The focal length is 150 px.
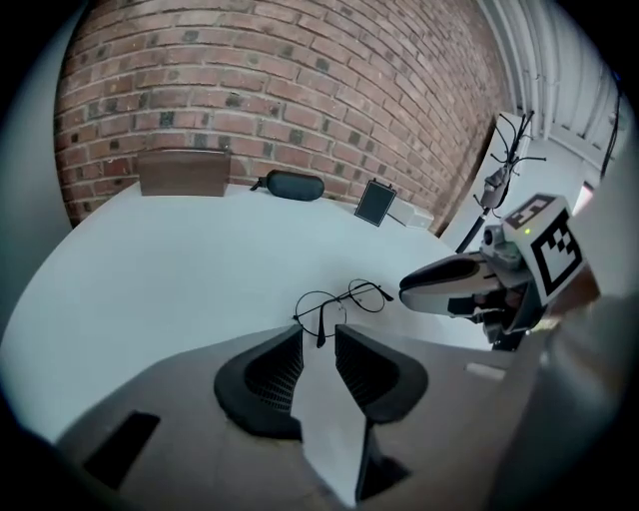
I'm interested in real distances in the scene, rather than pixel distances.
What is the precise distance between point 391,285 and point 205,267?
27.6 cm

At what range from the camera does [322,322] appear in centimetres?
15.3

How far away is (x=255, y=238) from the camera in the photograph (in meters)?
0.227

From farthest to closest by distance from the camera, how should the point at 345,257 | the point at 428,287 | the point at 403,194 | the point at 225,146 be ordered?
the point at 403,194
the point at 225,146
the point at 345,257
the point at 428,287

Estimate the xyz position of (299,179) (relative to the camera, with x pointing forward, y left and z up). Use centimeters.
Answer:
(37.4, 5.3, 19.4)

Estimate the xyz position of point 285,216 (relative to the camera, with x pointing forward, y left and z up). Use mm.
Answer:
(315, 74, 78)

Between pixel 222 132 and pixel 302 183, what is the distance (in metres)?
0.259

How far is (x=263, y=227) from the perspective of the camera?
0.257 metres

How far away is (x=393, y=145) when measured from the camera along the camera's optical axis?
1.624 feet

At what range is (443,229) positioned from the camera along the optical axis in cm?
118.9

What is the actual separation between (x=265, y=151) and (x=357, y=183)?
360mm

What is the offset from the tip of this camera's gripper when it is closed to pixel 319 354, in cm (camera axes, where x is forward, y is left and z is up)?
(1.6, 0.8, -4.3)

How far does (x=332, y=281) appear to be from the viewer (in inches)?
8.17

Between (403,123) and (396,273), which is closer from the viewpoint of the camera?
(396,273)

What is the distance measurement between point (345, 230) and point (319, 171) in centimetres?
25.5

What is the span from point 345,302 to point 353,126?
1.747 ft

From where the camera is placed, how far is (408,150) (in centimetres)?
53.0

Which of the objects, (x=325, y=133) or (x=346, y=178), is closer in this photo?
(x=325, y=133)

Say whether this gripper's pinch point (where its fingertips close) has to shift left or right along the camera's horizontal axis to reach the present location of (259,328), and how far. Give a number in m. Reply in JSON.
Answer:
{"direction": "left", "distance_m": 0.064}

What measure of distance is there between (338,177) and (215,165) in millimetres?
398

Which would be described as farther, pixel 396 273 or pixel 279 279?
pixel 396 273

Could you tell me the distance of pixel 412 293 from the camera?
0.147 meters

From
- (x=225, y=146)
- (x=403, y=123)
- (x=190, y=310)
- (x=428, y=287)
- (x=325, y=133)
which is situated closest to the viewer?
(x=190, y=310)

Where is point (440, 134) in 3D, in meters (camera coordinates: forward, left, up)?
(0.518, -0.614, 0.599)

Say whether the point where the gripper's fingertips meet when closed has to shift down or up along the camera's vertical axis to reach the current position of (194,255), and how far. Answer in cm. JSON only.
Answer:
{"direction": "up", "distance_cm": 4.9}

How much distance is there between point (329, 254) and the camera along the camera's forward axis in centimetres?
25.7

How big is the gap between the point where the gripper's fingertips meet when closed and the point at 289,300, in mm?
67
